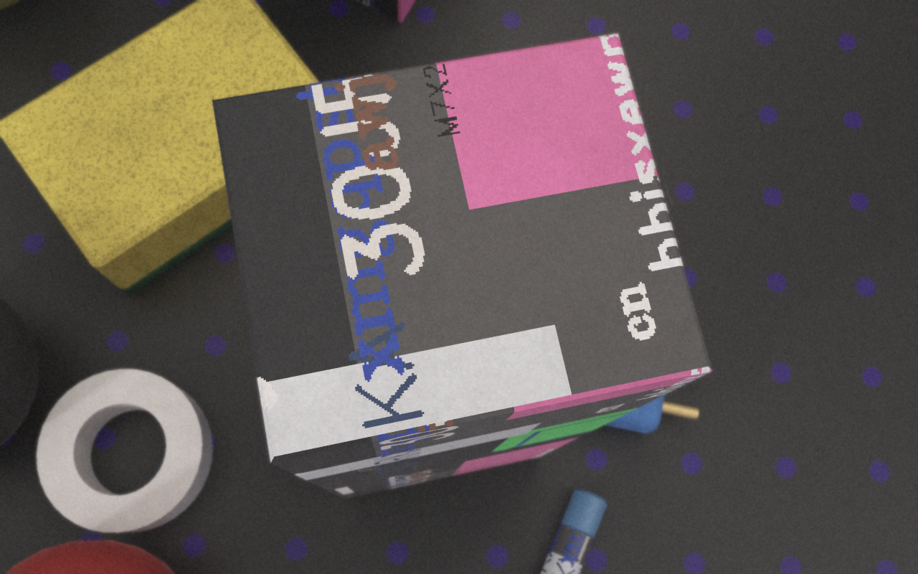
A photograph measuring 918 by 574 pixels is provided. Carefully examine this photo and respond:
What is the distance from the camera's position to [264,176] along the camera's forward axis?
160 millimetres

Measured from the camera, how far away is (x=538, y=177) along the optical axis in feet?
0.534

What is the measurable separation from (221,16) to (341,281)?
0.741 ft

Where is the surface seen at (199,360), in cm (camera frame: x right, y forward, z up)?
(-9.9, 35.4, -2.8)

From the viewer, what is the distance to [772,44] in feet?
1.324

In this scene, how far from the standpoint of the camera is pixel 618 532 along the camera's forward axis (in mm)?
348

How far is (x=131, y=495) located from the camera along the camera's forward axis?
0.322 meters

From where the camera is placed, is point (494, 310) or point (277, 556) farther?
point (277, 556)

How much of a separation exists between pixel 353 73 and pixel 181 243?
102 millimetres

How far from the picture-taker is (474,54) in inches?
15.50

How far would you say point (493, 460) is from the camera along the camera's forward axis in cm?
29.9

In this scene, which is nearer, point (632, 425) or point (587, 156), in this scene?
point (587, 156)

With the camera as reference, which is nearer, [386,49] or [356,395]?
[356,395]

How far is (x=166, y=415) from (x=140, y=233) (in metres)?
0.065

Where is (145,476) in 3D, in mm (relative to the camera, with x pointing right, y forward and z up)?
(-116, 343, -70)

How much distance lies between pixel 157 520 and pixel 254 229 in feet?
0.659

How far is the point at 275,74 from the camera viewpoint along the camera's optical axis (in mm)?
342
